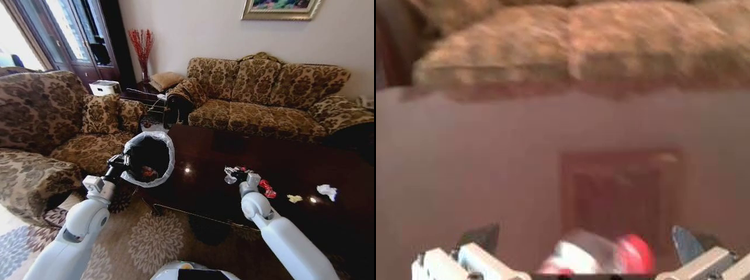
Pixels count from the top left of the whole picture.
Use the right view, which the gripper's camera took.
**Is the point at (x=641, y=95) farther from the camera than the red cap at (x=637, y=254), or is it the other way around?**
the point at (x=641, y=95)

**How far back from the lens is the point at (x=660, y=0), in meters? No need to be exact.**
1.59 m

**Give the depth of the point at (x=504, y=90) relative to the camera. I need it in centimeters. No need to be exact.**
79 cm

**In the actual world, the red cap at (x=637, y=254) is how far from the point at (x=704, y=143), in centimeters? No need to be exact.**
27 cm

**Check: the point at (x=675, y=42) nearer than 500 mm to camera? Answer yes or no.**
no

